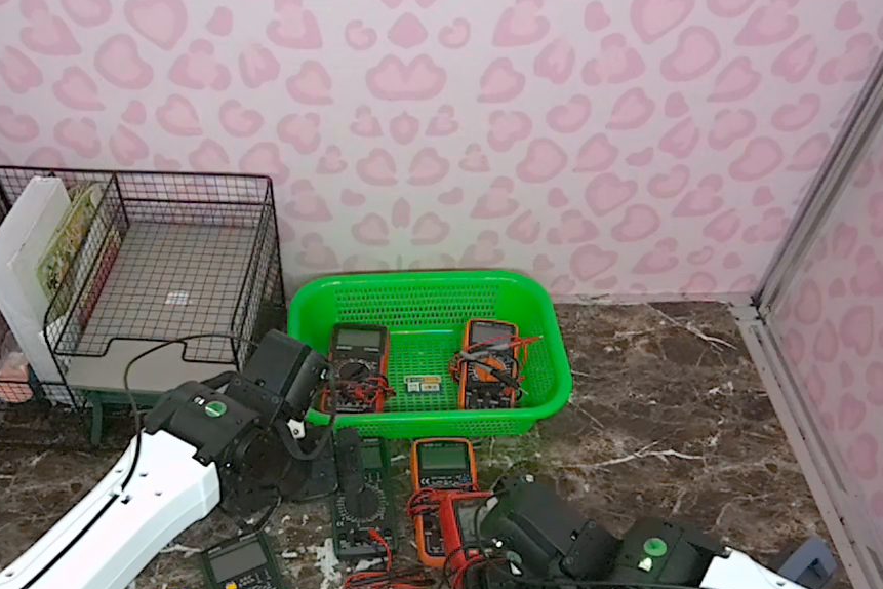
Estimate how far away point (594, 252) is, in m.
1.207
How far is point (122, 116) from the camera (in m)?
1.022
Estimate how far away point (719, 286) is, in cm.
126.3
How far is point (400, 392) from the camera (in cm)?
111.2
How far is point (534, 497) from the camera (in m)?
0.593
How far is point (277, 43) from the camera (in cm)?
95.4
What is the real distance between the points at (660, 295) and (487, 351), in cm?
36.5
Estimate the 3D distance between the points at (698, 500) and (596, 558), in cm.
49.6
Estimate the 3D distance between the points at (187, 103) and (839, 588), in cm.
101.4
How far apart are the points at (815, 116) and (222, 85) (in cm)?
78.7
